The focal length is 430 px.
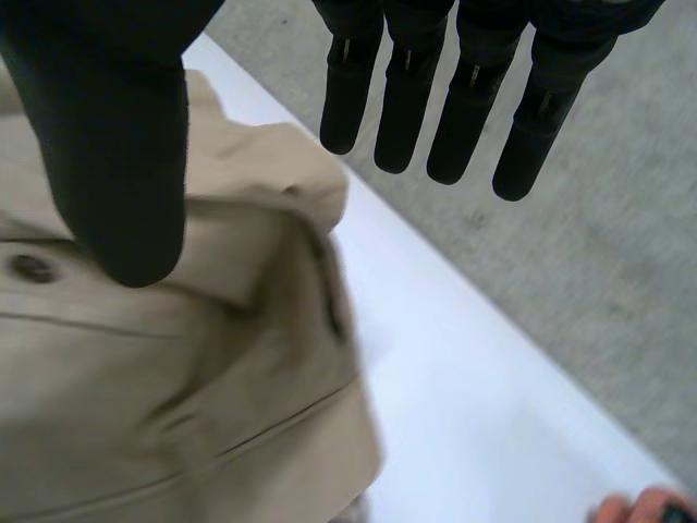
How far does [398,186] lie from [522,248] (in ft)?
0.619

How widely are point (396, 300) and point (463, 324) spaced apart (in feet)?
0.314

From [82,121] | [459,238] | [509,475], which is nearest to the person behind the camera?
[82,121]

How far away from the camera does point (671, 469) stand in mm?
526

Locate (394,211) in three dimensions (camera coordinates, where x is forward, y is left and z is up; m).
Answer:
(0.620, -0.072, 0.066)

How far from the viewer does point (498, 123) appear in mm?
541

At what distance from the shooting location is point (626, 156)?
0.484 m

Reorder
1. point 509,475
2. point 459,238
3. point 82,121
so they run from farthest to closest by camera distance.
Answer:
1. point 459,238
2. point 509,475
3. point 82,121

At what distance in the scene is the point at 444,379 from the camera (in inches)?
17.87

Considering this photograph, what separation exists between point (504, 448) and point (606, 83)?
41.5 cm

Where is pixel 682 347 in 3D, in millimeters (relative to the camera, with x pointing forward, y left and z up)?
(494, -393, -104)

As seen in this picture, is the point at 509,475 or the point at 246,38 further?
the point at 246,38

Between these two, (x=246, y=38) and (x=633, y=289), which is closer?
(x=633, y=289)

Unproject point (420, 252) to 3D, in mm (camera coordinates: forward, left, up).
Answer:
(583, -103, 8)

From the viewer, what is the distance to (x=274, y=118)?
0.633m

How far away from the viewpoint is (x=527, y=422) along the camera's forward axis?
1.550ft

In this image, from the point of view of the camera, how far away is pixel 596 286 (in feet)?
1.715

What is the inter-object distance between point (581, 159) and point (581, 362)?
25.5 centimetres

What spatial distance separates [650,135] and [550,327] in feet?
0.827

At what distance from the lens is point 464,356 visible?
1.609 feet

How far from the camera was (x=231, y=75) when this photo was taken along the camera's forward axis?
0.638 m

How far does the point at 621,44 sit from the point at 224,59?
1.773ft
